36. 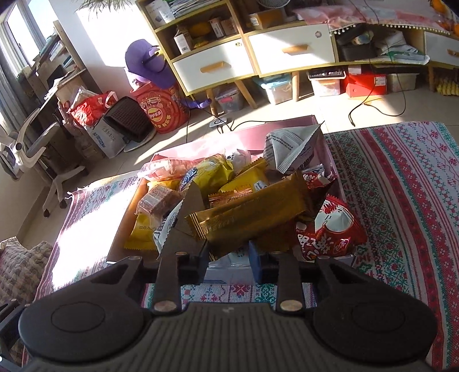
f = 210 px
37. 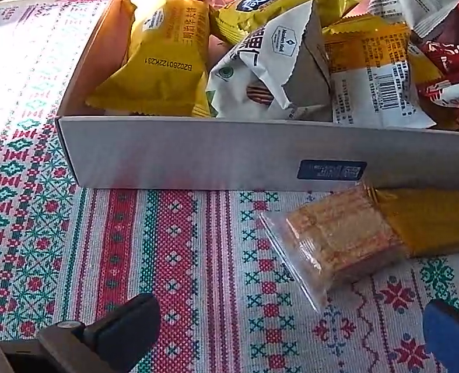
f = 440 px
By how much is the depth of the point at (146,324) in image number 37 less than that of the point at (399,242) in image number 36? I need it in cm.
2.5 cm
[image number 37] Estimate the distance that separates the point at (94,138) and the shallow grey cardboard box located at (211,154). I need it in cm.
around 5.2 cm
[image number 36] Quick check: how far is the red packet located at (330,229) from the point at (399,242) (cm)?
around 9.8 cm
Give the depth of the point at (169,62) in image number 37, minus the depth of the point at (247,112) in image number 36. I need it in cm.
-83.8 cm
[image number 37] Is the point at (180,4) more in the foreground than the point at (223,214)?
no
